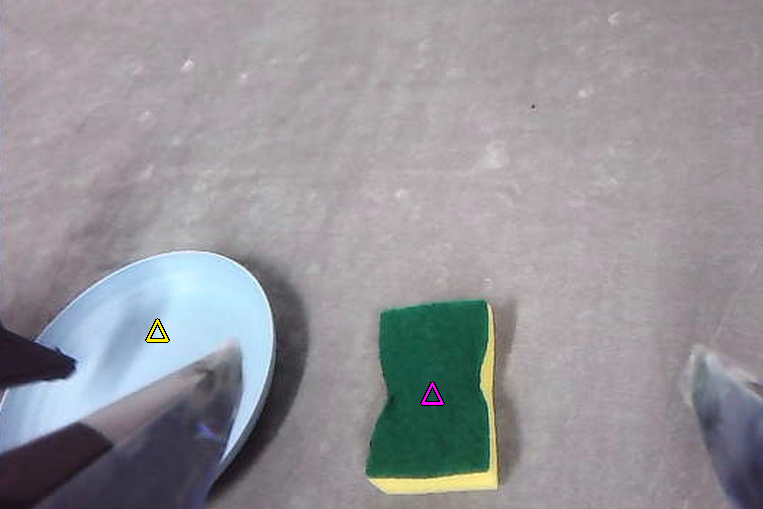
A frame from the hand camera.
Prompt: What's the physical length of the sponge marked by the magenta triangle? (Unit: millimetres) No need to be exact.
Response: Estimated 103 millimetres.

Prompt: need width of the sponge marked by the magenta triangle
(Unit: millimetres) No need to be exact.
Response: 61 millimetres

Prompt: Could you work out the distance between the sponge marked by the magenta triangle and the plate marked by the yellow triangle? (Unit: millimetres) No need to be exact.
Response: Estimated: 229 millimetres.

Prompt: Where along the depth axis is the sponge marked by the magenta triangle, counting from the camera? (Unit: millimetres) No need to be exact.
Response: Looks like 358 millimetres.

